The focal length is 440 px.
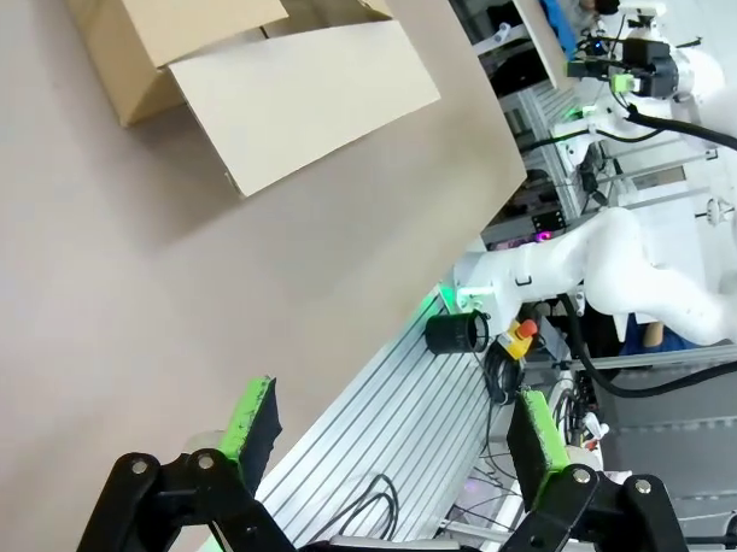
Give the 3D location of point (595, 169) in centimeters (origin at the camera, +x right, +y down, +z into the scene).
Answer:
(120.0, -57.0, 206.5)

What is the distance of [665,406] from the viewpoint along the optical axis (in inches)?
99.77

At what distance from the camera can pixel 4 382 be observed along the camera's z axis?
0.253 metres

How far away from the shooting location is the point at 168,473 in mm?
99

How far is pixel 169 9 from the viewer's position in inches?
10.95

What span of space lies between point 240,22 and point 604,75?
50.6 cm

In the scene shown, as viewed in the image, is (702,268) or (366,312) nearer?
(366,312)

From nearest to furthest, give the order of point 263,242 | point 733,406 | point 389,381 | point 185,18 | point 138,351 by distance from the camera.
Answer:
1. point 185,18
2. point 138,351
3. point 263,242
4. point 389,381
5. point 733,406

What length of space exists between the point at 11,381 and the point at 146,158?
237mm

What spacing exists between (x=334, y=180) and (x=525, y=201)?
5.584ft

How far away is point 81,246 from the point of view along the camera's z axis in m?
0.318

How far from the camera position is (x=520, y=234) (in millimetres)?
2029

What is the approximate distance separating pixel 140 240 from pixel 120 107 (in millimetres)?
129

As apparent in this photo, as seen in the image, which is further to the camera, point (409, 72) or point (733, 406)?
point (733, 406)

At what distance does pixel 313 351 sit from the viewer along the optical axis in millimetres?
480

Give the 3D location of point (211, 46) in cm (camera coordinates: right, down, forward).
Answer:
(-12.9, -19.2, 31.4)

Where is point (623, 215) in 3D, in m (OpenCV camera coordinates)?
(0.491, -0.120, 0.744)

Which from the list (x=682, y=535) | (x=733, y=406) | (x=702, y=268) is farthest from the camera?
(x=733, y=406)

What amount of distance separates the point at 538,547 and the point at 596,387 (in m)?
1.347

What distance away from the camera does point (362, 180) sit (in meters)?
0.578

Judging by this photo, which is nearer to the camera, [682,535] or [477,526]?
[682,535]

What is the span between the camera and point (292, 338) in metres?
0.463

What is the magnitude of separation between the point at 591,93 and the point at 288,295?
2481 mm
